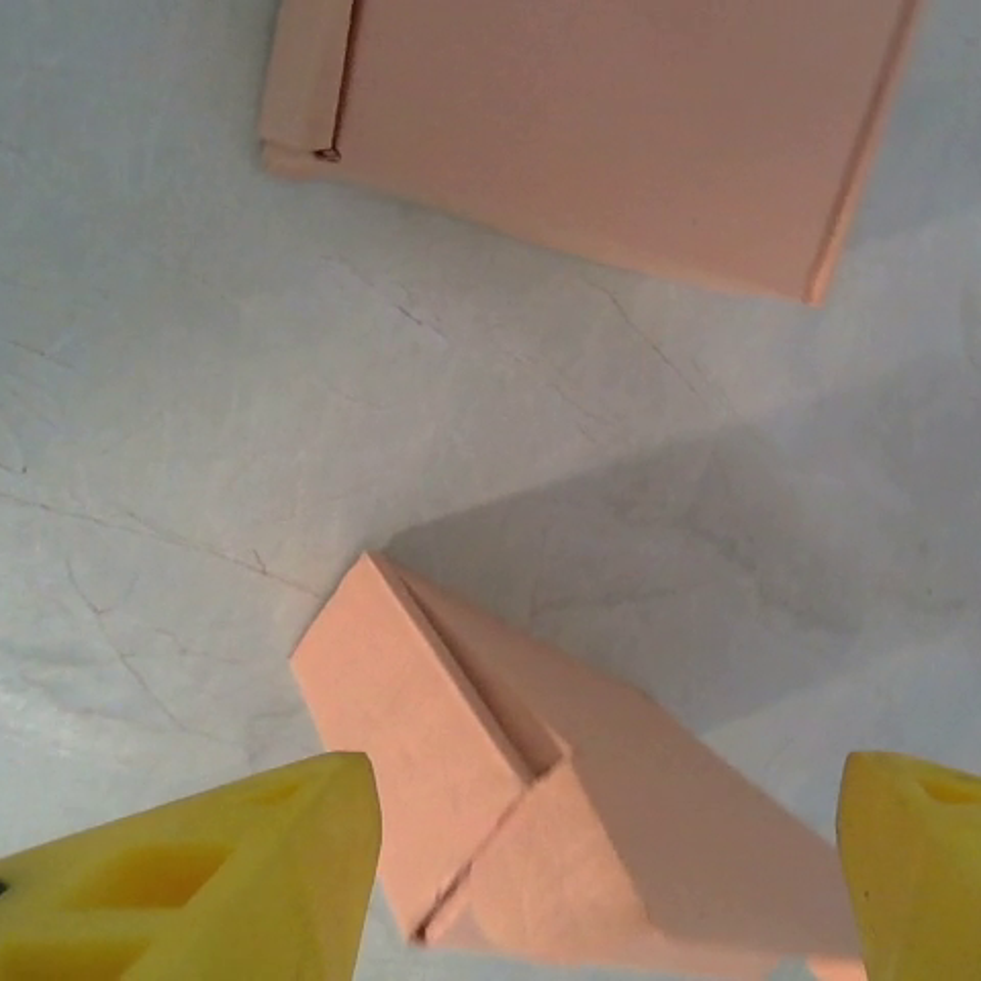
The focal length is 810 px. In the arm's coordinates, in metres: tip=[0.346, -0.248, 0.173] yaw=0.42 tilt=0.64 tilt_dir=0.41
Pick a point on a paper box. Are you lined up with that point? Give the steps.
Paper box: pixel (683, 137)
Where the gripper would land, going straight down: (243, 424)
Gap right in the image ≈ 0.100 m
Gap up in the image ≈ 0.065 m
Image right, in the arm's axes = (cos(yaw), sin(yaw)) = (cos(0.42), sin(0.42)) = (0.913, 0.408)
Image up, in the arm's axes = (-sin(yaw), cos(yaw)) = (-0.408, 0.913)
Move = gap right × image right + gap up × image up = 0.100 × (0.913, 0.408) + 0.065 × (-0.408, 0.913) = (0.065, 0.100) m
Target = tip + move = (0.346, -0.248) + (0.065, 0.100) = (0.411, -0.148) m
Distance to move = √(0.065² + 0.100²) = 0.119 m
Lined up (within 0.02 m)? 0.119 ≥ 0.02, so no
